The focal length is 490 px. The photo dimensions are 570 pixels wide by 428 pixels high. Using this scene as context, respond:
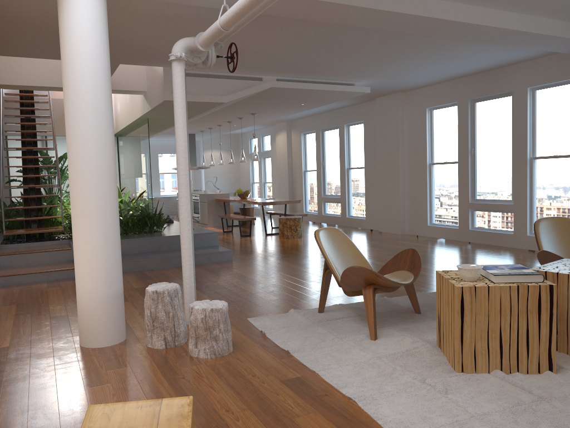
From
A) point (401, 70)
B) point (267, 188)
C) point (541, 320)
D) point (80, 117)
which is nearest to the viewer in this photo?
point (541, 320)

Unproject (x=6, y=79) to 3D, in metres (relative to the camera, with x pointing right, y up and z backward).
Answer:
(-3.84, 1.84, -6.80)

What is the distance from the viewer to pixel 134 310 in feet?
14.9

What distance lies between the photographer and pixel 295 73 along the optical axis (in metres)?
7.36

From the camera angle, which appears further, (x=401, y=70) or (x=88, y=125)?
(x=401, y=70)

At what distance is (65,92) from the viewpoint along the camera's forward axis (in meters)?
3.44

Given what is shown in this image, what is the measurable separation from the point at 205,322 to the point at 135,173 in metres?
7.18

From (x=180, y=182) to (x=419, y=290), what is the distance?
2.60 m

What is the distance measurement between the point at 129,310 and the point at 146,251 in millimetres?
2700

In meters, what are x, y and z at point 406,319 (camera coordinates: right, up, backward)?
(0.97, -0.84, -3.96)

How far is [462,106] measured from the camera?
8.16 m

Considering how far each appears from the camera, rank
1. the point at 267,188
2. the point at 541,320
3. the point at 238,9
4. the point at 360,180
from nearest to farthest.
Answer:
the point at 541,320 < the point at 238,9 < the point at 360,180 < the point at 267,188

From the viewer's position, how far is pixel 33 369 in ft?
10.3

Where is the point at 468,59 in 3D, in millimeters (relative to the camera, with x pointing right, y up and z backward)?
(2534, 2128, -6800)

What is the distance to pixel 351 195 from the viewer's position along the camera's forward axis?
11343mm

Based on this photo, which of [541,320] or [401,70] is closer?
[541,320]

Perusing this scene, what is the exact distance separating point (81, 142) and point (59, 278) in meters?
3.30

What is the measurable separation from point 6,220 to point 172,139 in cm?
901

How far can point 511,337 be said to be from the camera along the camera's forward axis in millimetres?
2800

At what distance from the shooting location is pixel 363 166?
1091 centimetres

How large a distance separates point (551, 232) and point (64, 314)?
442 centimetres

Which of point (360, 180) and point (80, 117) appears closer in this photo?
point (80, 117)

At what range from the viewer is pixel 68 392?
279 cm
